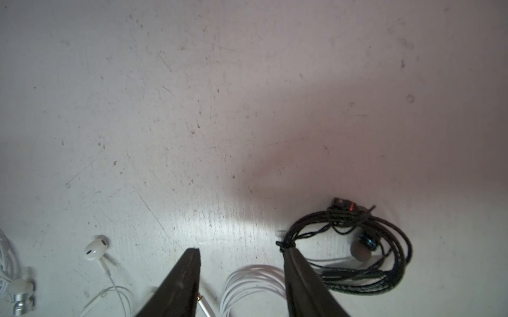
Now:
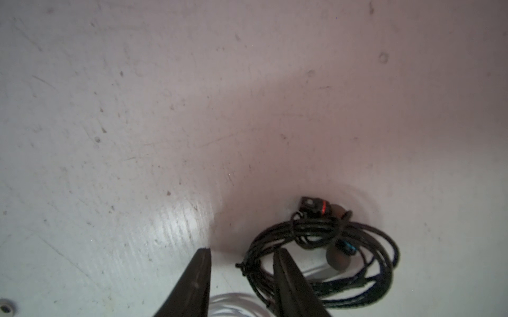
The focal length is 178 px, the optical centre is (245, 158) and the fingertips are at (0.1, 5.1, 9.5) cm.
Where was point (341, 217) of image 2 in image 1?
[365, 212]
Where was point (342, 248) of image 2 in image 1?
[365, 243]
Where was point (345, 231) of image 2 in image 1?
[367, 221]
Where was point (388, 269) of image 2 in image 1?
[401, 264]
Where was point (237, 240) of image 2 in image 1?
[279, 222]
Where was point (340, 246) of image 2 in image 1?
[363, 241]
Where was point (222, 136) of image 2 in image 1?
[279, 141]
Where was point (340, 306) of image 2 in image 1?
[357, 291]
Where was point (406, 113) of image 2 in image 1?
[426, 142]
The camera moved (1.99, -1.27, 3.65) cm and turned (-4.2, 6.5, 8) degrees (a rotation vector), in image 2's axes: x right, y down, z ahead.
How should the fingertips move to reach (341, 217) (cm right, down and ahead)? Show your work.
Match in image 1: (365, 212)
Lens distortion: small
Without the rotation = (365, 212) rotated by (4.2, -6.5, -8) degrees = (341, 181)
Shift in y = 181 - 217 = -36 px
Pixels from centre = 181 - 158 = 23 px
Depth = (focal length * move down - pixels from centre * move ahead) / shift = (178 * (-1.27) - 23 * 3.65) / (-36) = (-226.06 - 83.95) / (-36) = -310.01 / (-36) = 8.6 cm
Right of the camera ~ 4.7 cm
Down from the camera ~ 2.7 cm
Offset = (right, down, depth) - fingertips = (4.7, 2.7, 8.6) - (0.1, 5.1, 9.5) = (4.6, -2.4, -0.9) cm
Between the fingers? no
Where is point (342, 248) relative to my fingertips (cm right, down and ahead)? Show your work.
Match in image 1: (365, 243)
Lens distortion: small
Without the rotation = (365, 243) rotated by (4.2, -6.5, -8) degrees = (343, 208)
Shift in y = 208 - 248 = -40 px
Pixels from centre = 208 - 158 = 50 px
Depth = (focal length * move down - pixels from centre * move ahead) / shift = (178 * (-1.27) - 50 * 3.65) / (-40) = (-226.06 - 182.5) / (-40) = -408.56 / (-40) = 10.2 cm
Right of the camera ~ 5.6 cm
Down from the camera ~ 4.9 cm
Offset = (right, down, depth) - fingertips = (5.6, 4.9, 10.2) - (0.1, 5.1, 9.5) = (5.5, -0.2, 0.7) cm
Between the fingers? no
